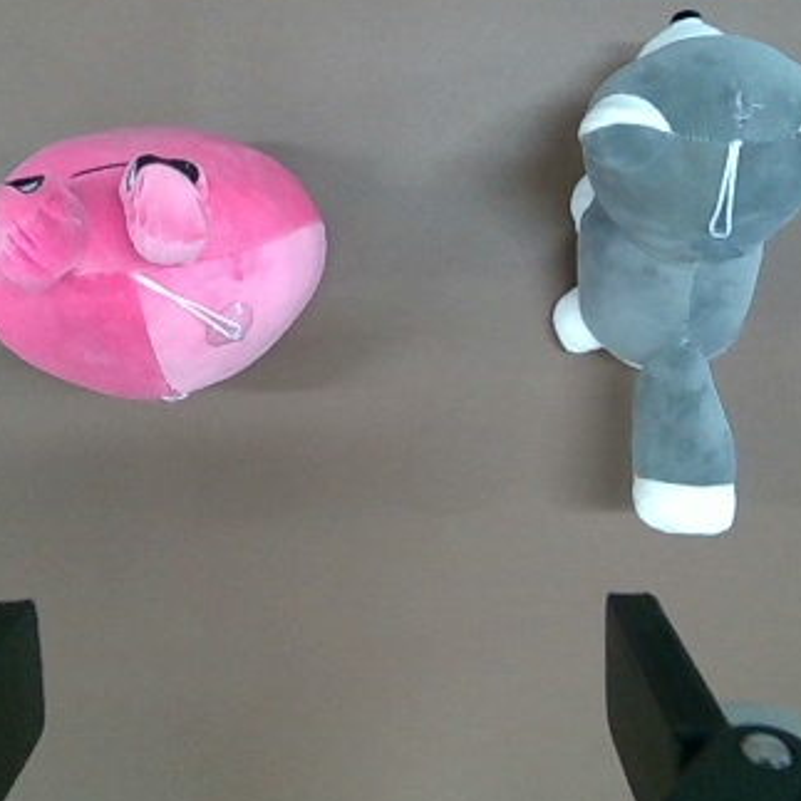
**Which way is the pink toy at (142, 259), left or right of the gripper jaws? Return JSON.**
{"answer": "left"}

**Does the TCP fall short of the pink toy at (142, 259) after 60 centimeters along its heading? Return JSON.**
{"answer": false}

